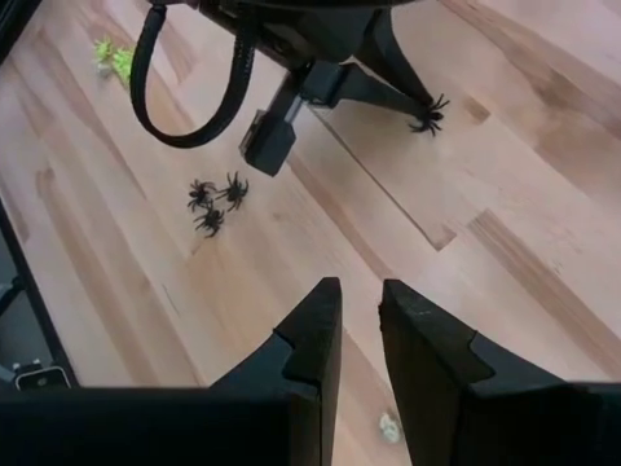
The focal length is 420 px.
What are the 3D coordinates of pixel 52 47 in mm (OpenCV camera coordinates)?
(-312, -224, 519)

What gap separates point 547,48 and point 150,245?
362 millimetres

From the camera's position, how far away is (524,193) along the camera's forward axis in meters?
0.257

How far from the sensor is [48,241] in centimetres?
48.8

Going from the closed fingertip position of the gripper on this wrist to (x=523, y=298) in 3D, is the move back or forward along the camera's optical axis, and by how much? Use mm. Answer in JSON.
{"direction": "forward", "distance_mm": 144}

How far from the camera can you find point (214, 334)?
0.364 meters

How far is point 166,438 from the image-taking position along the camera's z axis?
0.116ft

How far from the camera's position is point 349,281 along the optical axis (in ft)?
1.013

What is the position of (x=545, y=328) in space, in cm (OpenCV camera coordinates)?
(14.1, 5.7, 24.6)

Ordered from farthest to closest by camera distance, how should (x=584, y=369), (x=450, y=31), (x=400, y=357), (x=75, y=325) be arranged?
(x=75, y=325)
(x=450, y=31)
(x=584, y=369)
(x=400, y=357)

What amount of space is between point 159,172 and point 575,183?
0.348 m

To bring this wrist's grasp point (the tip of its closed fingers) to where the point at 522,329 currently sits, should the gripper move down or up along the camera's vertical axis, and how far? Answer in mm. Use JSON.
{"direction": "down", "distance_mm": 41}

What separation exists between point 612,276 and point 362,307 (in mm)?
155

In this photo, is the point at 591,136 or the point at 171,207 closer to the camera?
the point at 591,136

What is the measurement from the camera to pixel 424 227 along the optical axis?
286mm

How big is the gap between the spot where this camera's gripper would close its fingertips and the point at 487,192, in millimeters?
193

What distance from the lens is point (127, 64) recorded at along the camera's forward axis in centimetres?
44.8

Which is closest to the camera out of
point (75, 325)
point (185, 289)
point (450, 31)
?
point (450, 31)

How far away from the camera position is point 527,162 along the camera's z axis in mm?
258

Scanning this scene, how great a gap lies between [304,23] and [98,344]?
37.5 cm

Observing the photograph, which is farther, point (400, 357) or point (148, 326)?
point (148, 326)

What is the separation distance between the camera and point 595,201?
0.783ft

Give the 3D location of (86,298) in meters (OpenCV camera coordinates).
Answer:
(-0.233, 0.068, 0.447)

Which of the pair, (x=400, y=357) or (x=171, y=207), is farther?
(x=171, y=207)

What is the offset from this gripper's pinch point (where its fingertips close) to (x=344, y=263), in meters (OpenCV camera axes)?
(0.010, 0.004, 0.204)

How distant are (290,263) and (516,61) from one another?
0.213 metres

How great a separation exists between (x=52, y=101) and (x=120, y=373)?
0.330m
